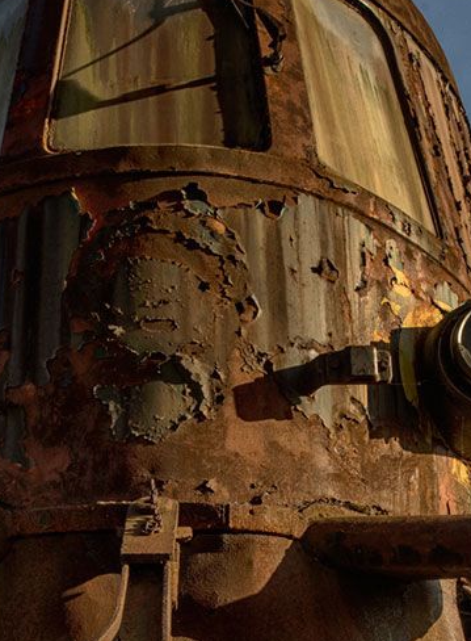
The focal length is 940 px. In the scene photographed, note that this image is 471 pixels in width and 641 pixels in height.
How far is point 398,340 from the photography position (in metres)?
3.24

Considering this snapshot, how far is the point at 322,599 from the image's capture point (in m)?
2.58

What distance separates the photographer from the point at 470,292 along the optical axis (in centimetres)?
393

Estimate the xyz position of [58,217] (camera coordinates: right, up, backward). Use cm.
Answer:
(-56, 32, -303)

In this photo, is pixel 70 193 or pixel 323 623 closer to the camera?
pixel 323 623

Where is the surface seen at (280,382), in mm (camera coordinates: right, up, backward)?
(133, -192, -2865)

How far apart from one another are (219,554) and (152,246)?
961 millimetres

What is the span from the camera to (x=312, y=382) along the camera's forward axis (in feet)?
9.48

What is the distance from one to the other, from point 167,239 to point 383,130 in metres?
1.36

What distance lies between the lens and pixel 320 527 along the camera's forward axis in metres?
2.64

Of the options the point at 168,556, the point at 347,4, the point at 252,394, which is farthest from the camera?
the point at 347,4

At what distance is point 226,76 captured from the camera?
11.4ft

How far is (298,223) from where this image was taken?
3.14 m

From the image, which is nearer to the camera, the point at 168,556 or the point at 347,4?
the point at 168,556

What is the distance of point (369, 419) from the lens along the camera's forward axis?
9.83ft

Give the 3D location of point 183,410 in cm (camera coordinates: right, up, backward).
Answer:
(-15, -26, -273)

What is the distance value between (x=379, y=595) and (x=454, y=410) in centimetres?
72

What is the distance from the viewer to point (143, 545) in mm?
2398

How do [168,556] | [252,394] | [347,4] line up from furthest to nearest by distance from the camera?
1. [347,4]
2. [252,394]
3. [168,556]

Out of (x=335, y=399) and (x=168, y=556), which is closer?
(x=168, y=556)

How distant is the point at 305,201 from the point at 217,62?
2.17 ft

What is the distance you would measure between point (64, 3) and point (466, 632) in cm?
274

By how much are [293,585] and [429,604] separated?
0.55m
